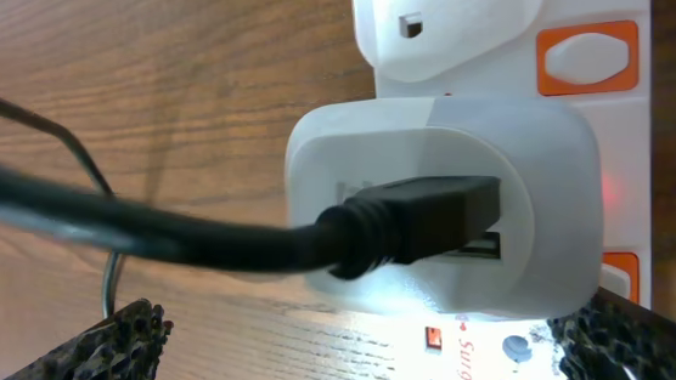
What's the depth of the point at x=659, y=117 in this frame?
(1) 0.041 m
(2) 0.103 m
(3) 0.026 m
(4) 0.065 m
(2) 0.103 m
The point at x=507, y=266 — depth?
(1) 0.072 m
(2) 0.159 m
(3) 0.350 m
(1) 0.072 m
How far away does the point at x=617, y=16 sit from the point where this was shot?
(1) 0.144 m
(2) 0.087 m
(2) 0.087 m
How far away does the point at x=214, y=363 sit from the point where this was shot?
(1) 0.446 m
(2) 0.208 m
(2) 0.208 m
distance from camera to the point at x=155, y=102?
(1) 0.308 m
(2) 0.731 m
(3) 0.475 m
(4) 0.200 m
(4) 0.200 m
How far into the scene is the point at x=615, y=10, counting from the camera?
(1) 0.087 m
(2) 0.134 m
(1) 0.087 m
How far away does the point at x=435, y=44 sit from the point where this was shot?
(1) 0.221 m
(2) 0.047 m
(3) 0.102 m
(4) 0.022 m
(3) 0.102 m
Checking: how far is the point at x=615, y=10 from the point at x=214, y=363?
(1) 0.219 m
(2) 0.151 m
(1) 0.219 m
